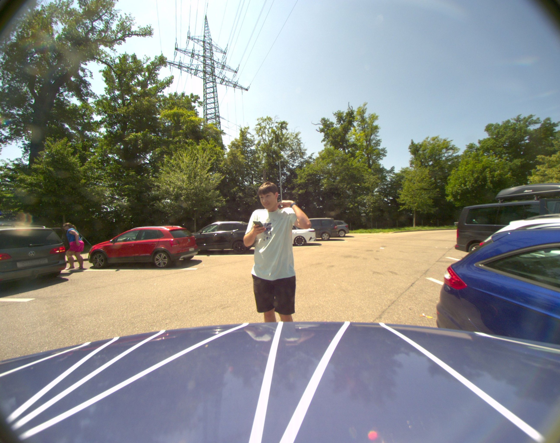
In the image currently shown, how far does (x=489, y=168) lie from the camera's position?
78.5ft

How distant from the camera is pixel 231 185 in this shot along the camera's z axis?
942 inches

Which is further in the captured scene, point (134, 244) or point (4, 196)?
point (4, 196)

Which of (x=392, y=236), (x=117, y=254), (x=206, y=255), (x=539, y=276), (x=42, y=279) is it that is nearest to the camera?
(x=539, y=276)

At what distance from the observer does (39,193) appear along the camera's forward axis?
10933 millimetres

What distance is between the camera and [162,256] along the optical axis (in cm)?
682

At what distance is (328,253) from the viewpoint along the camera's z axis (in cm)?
970

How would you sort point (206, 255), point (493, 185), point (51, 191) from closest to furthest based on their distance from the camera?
point (206, 255), point (51, 191), point (493, 185)

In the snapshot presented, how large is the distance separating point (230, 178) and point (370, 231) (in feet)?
56.6

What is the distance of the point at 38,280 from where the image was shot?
206 inches

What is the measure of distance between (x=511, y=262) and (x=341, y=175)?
2794 centimetres

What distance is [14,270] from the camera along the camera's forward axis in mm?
4899

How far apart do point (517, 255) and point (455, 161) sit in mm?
54705

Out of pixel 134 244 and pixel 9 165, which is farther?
pixel 9 165

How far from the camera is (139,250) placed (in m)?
6.88

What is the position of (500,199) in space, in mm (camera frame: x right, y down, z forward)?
(6941, -744, 6211)

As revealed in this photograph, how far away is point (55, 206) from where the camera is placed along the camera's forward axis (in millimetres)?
11694

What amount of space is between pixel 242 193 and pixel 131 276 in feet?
59.7

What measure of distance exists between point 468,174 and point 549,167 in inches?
433

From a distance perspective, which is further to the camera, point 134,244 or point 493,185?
point 493,185

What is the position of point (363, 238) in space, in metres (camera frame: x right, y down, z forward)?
(6.99, 1.23, 16.73)

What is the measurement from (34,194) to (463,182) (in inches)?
1568

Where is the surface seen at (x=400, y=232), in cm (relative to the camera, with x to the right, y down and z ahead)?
(1291, 91, 2126)
